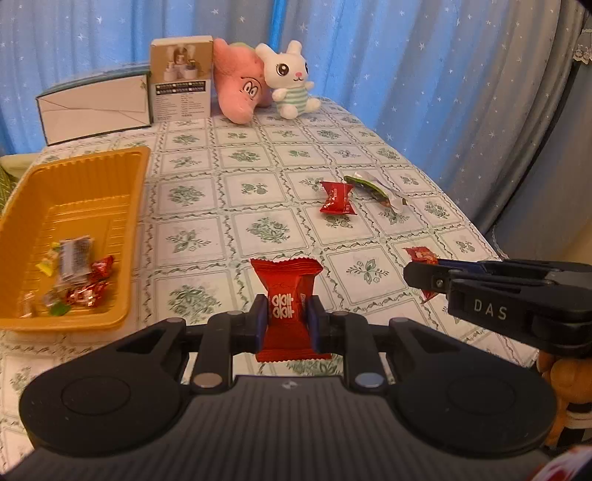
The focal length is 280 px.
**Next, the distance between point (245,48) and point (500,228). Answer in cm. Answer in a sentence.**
From point (245,48) to point (500,228) it is 133.7 cm.

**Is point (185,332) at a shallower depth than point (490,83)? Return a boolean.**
True

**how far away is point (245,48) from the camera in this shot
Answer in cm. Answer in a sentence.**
The image puts point (245,48) at a depth of 53.3 cm.

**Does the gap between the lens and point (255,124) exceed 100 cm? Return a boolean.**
False

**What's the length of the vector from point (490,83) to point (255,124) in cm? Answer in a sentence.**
Point (490,83) and point (255,124) are 98.9 cm apart.

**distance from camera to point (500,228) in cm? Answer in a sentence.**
In camera coordinates, point (500,228) has a depth of 107.0 cm.

